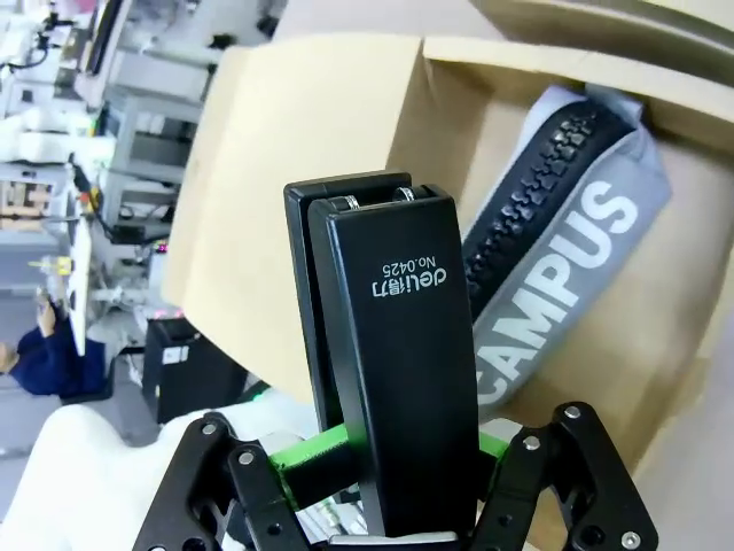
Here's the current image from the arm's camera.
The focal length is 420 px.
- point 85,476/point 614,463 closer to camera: point 614,463
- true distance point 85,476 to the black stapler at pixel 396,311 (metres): 0.367
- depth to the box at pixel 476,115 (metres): 0.264
